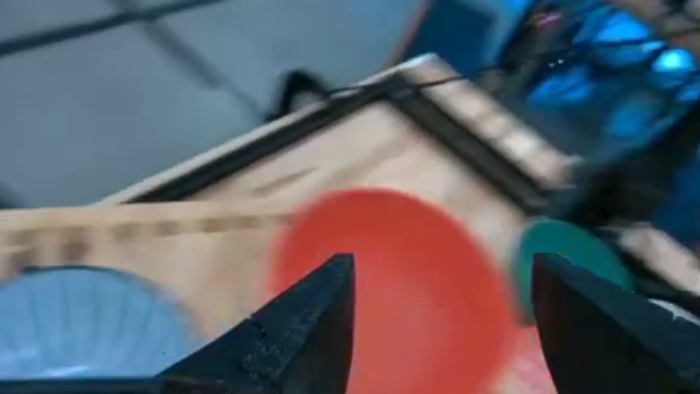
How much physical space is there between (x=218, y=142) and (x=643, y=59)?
243.5 centimetres

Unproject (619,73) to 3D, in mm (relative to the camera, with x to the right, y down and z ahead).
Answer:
(1532, -699, 2765)

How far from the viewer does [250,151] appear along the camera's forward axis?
0.645m

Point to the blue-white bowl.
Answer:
(37, 326)

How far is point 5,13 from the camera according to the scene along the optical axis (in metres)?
1.886

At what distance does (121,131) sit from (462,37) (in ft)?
6.185

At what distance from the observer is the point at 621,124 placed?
2.550m

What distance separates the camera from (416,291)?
1.186ft

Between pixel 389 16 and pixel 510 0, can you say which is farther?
pixel 510 0

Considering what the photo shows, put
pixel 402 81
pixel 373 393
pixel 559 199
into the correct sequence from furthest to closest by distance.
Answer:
1. pixel 402 81
2. pixel 559 199
3. pixel 373 393

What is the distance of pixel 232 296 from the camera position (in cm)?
35.6

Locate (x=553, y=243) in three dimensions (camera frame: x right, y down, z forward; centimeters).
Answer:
(26.9, 6.2, 65.9)

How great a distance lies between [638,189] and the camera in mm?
602

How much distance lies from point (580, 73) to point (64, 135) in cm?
246.2

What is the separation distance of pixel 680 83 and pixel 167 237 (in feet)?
10.288

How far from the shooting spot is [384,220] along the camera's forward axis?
1.140 ft

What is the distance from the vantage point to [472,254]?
1.102 ft

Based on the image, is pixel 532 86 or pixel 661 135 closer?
pixel 661 135
